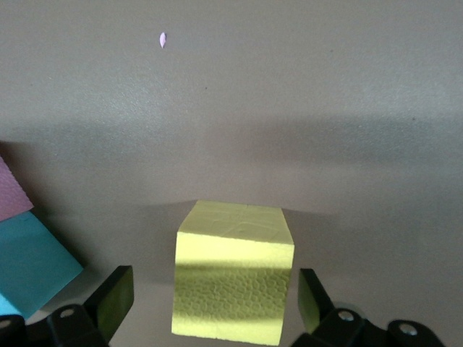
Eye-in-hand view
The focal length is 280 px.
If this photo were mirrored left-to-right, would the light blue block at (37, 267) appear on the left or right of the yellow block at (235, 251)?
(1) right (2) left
1

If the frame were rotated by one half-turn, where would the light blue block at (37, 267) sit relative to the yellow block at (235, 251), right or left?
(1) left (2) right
2

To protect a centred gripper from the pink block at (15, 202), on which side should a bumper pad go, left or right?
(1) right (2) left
2

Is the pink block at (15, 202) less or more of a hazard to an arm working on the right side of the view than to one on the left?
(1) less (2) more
1

